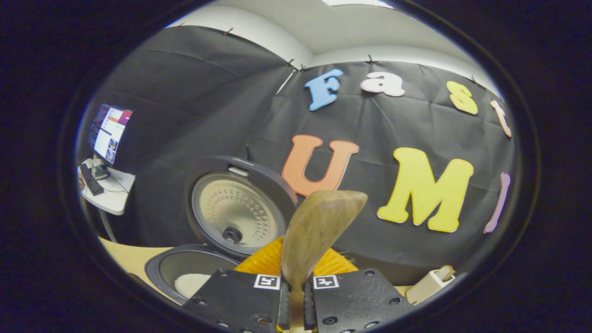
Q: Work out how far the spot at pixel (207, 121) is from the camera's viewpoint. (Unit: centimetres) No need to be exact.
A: Seen from the camera, the spot at pixel (207, 121) lies at a depth of 76 centimetres.
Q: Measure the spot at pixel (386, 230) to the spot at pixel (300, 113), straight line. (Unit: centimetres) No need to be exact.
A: The distance separating the spot at pixel (386, 230) and the spot at pixel (300, 113) is roughly 79 centimetres.
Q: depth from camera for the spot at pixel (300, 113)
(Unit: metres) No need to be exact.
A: The distance from the camera to the spot at pixel (300, 113) is 0.80 metres.
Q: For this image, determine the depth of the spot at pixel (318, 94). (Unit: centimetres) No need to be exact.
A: The camera sees the spot at pixel (318, 94) at a depth of 77 centimetres.
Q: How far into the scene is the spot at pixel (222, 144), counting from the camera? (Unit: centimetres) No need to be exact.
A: The spot at pixel (222, 144) is at a depth of 83 centimetres.
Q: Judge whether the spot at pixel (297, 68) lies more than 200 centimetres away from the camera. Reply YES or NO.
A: NO
